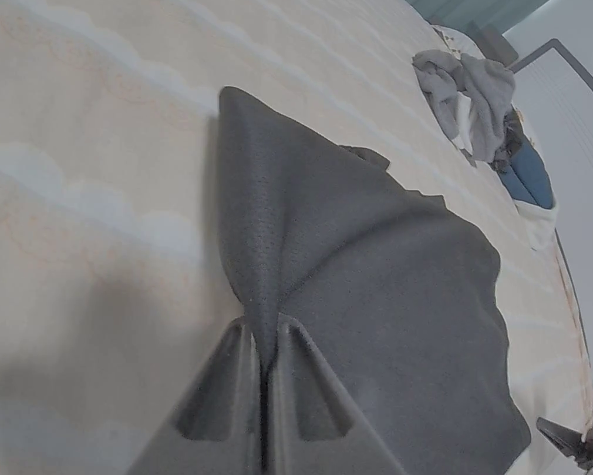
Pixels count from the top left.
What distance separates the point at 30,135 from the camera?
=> 8.2 cm.
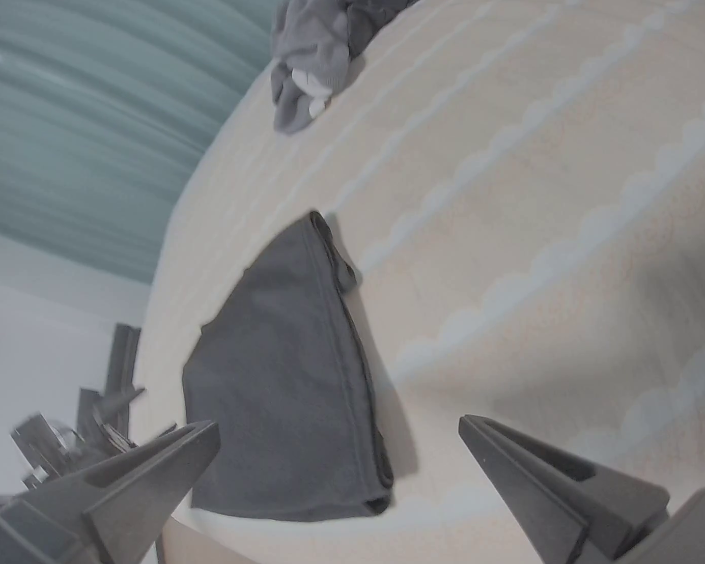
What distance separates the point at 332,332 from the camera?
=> 17.0 cm.
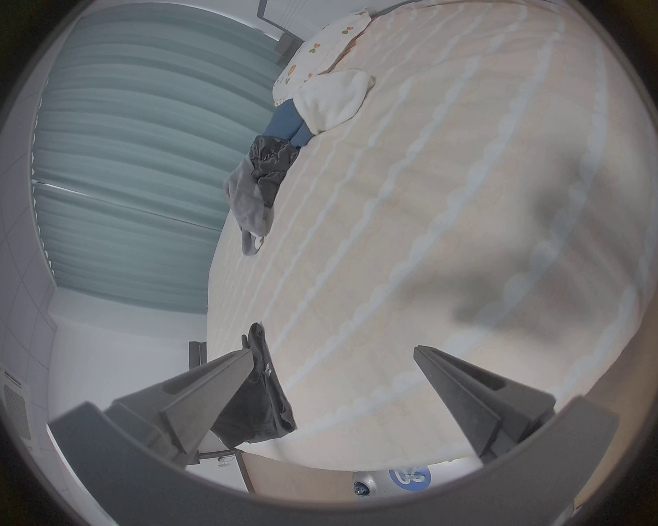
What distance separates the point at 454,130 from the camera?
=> 12.4 cm.
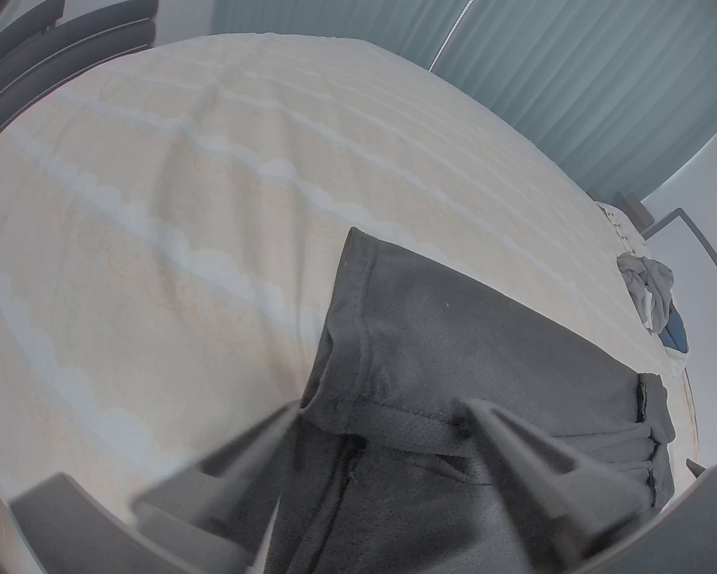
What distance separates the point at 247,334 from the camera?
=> 9.0 cm.
